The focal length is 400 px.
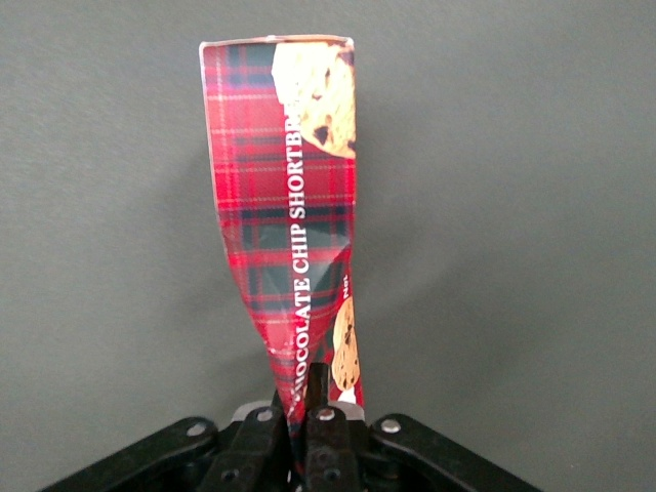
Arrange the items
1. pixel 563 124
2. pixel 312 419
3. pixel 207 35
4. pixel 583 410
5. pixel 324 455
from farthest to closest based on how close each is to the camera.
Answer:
pixel 583 410
pixel 563 124
pixel 207 35
pixel 312 419
pixel 324 455

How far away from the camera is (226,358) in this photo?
200mm

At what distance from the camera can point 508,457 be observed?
0.253 m

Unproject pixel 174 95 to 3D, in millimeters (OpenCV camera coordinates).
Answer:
(-69, -69, 175)

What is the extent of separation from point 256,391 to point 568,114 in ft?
0.744

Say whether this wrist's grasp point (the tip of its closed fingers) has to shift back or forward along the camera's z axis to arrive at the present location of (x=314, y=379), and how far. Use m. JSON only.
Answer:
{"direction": "back", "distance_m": 0.025}

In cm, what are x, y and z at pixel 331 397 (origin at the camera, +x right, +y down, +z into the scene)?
(0.0, 5.1, 14.0)

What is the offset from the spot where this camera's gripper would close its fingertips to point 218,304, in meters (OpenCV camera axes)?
(-0.043, -0.026, 0.032)

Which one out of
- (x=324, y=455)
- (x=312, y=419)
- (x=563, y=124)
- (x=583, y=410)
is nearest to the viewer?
(x=324, y=455)

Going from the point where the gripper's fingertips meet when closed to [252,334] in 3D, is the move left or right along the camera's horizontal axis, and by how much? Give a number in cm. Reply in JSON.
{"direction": "left", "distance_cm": 2.8}

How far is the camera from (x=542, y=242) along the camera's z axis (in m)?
0.230

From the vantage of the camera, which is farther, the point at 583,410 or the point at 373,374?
the point at 583,410

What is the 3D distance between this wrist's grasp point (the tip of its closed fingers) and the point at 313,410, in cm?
4.6

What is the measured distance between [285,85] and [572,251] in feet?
0.688

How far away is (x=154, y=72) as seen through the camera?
171 mm

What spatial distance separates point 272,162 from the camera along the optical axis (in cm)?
10.6

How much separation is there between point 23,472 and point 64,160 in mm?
147

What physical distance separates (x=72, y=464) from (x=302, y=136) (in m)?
0.199

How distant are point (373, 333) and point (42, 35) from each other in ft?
0.656

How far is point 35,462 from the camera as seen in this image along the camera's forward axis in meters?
0.188

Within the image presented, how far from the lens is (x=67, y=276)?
17.8 centimetres

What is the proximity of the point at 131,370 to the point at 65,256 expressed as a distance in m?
0.061

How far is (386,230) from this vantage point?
207 mm

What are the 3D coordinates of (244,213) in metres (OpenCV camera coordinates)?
(-0.024, -0.010, 0.108)

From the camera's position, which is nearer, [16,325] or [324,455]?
[324,455]

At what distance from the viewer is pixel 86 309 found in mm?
182

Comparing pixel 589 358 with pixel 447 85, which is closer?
pixel 447 85
